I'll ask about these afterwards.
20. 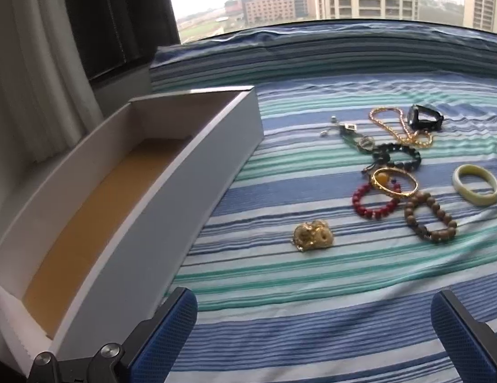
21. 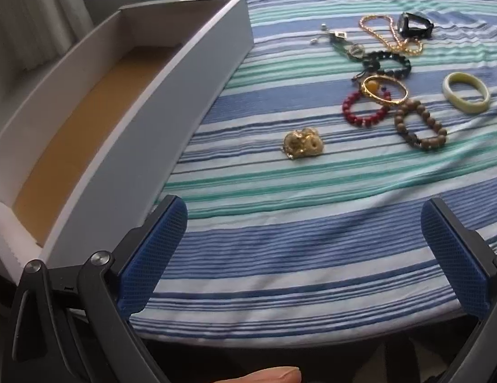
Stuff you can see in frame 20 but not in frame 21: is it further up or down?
up
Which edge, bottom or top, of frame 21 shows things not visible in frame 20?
bottom
